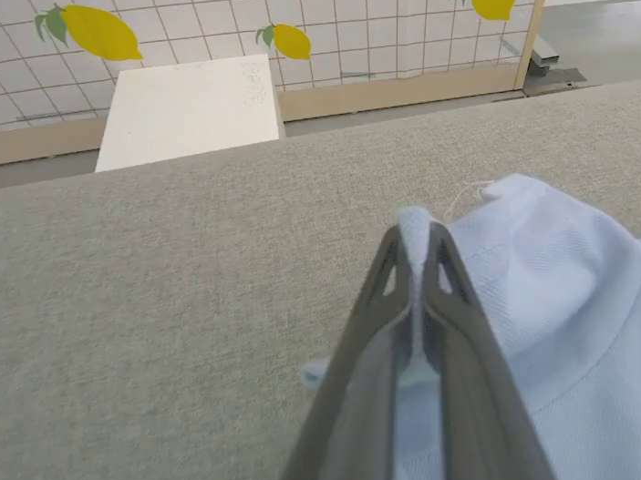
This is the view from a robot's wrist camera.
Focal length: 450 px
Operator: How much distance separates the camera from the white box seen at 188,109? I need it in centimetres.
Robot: 64
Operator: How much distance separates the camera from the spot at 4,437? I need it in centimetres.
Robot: 17
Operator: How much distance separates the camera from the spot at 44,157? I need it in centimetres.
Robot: 82
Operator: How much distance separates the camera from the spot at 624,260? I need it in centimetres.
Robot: 16
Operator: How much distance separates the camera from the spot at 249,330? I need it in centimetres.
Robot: 18
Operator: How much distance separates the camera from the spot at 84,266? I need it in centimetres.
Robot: 22
